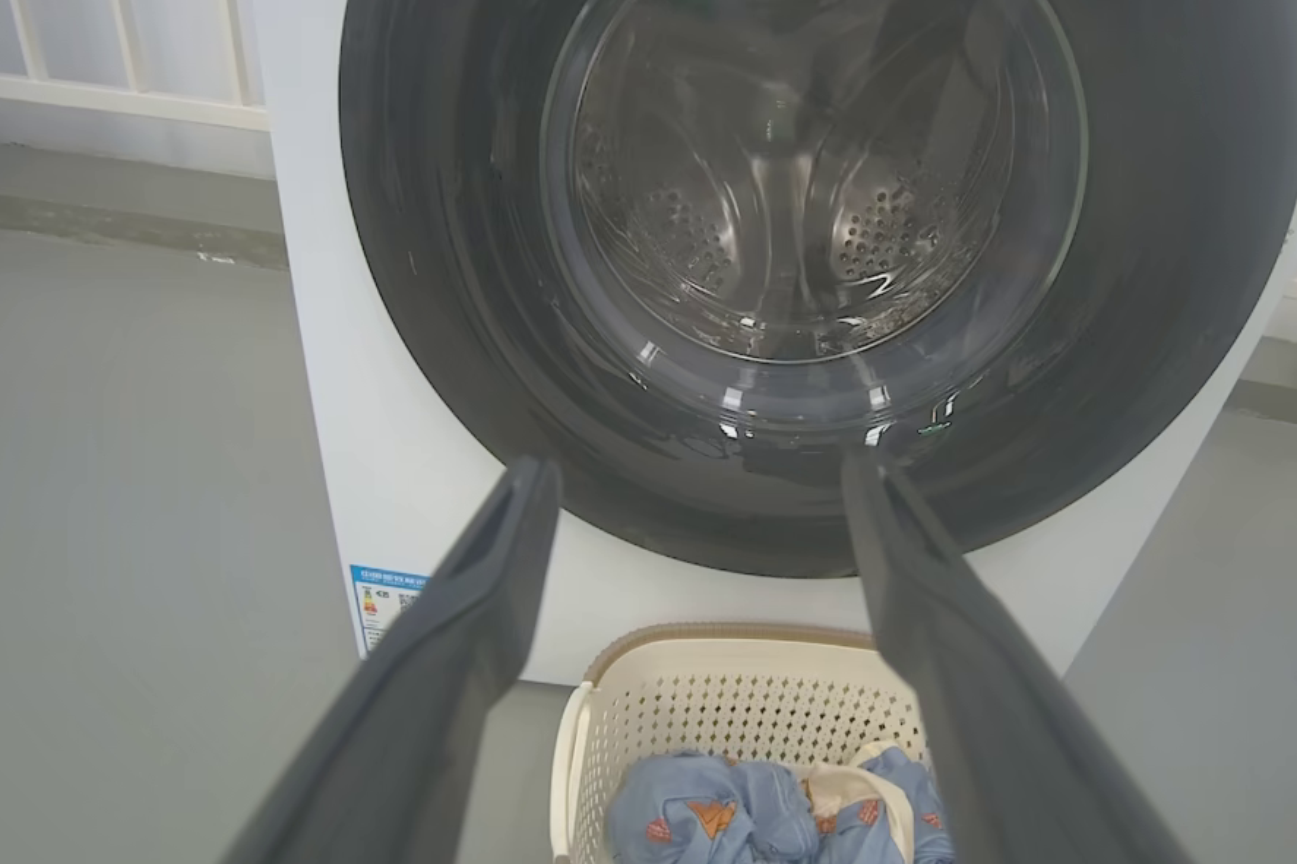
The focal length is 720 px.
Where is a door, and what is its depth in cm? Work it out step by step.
Position in the image: (1192, 124)
Opposite edges: (353, 204), (1293, 204)
Apparent size = 1293 - 353 = 940 px
True size ≈ 45.8 cm
Distance from the camera = focal length · true size / apparent size = 720 · 45.8 / 940 = 35.1 cm
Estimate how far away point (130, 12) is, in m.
1.047
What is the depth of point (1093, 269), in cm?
38.0
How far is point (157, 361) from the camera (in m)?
0.934
